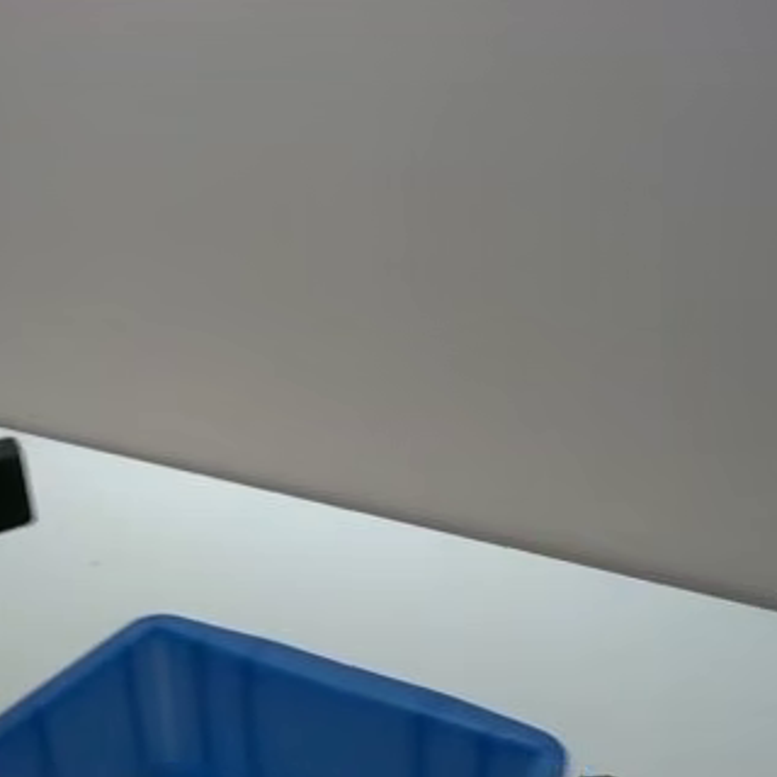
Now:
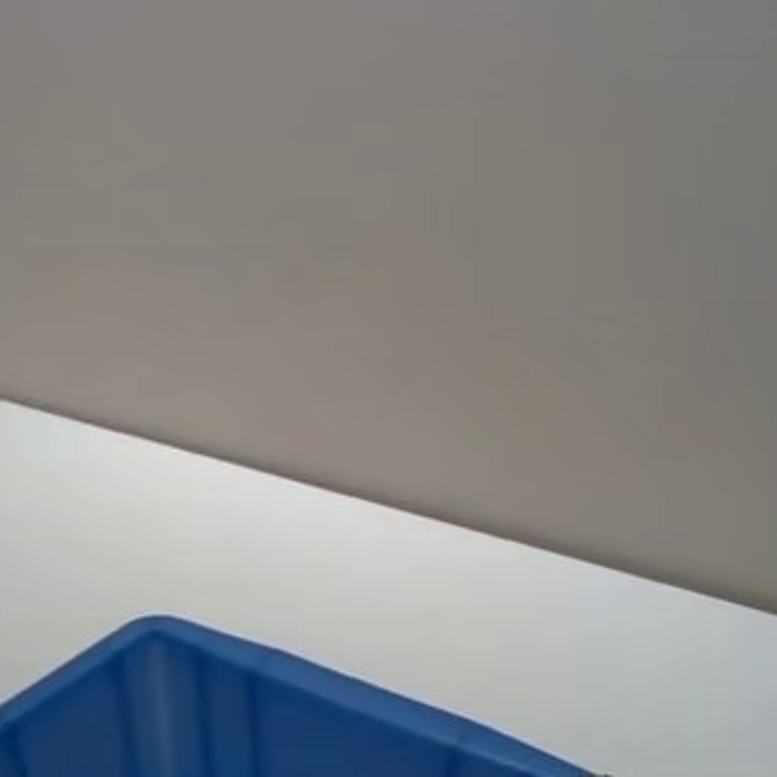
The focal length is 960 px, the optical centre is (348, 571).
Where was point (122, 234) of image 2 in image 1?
[102, 265]
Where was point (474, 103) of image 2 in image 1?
[424, 142]
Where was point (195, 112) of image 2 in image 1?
[168, 153]
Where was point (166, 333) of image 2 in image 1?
[146, 357]
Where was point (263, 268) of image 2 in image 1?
[236, 294]
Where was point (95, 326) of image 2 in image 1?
[79, 351]
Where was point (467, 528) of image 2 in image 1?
[434, 528]
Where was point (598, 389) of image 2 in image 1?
[547, 397]
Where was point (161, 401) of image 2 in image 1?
[143, 420]
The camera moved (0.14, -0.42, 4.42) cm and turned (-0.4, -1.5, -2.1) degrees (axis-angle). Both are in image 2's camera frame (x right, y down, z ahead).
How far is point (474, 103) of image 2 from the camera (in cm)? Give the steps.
Match in image 1: (424, 142)
Lens distortion: small
Corrected for the turn = (424, 142) rotated by (0.4, 1.5, 2.1) degrees = (466, 136)
Shift in y = 136 - 103 = 33 px
Pixels from centre = 136 - 571 = -435 px
Depth = (focal length * move down - pixels from centre * move ahead) / shift = (960 * (-0.42) - (-435) * 4.42) / 33 = (-403.2 - (-1922.7)) / 33 = 1519.5 / 33 = 46.0 cm
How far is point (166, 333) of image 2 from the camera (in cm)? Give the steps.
Match in image 1: (146, 357)
Lens distortion: small
Corrected for the turn = (146, 357) rotated by (0.4, 1.5, 2.1) degrees = (180, 344)
Shift in x = 180 - 166 = 14 px
Pixels from centre = 180 - 348 = -168 px
Depth = (focal length * move right - pixels from centre * move ahead) / shift = (960 * 0.14 - (-168) * 4.42) / 14 = (134.4 - (-742.56)) / 14 = 876.96 / 14 = 62.6 cm
